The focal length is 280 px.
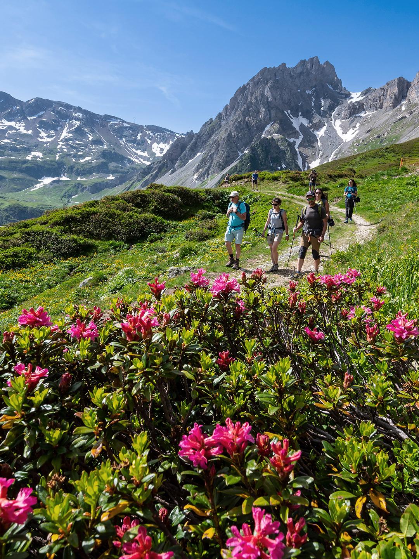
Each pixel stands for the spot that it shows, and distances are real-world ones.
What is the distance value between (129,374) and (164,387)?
386 mm

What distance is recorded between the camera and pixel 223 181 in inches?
1503

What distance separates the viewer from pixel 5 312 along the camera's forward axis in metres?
11.4

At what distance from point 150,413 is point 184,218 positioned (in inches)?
892

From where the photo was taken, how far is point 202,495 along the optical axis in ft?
4.15

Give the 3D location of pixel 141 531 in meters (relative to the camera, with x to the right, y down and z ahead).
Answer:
(-0.25, 0.93, 1.02)

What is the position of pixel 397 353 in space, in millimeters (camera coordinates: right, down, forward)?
(1402, 553, 2059)

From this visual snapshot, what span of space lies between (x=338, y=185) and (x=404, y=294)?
25172mm

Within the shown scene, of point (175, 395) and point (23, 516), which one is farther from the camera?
point (175, 395)

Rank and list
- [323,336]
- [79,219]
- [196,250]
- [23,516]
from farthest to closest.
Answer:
[79,219] > [196,250] > [323,336] > [23,516]

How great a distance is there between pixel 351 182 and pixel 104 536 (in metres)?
17.4

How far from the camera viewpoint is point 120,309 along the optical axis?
3088mm

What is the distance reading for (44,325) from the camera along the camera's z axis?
2447 mm

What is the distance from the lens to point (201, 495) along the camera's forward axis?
1.26 metres

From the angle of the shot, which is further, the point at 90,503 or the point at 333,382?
the point at 333,382

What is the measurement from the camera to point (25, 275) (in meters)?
14.9

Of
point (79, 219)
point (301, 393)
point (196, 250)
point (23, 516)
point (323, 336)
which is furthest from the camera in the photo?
point (79, 219)

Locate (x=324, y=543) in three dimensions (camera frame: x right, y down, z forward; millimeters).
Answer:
(544, 1254, 1313)

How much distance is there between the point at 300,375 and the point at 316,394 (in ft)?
0.94

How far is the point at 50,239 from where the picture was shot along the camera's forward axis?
1823 centimetres

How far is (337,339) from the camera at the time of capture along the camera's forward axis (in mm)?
3041

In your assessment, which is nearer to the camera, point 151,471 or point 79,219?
point 151,471

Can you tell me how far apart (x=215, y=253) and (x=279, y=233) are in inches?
178
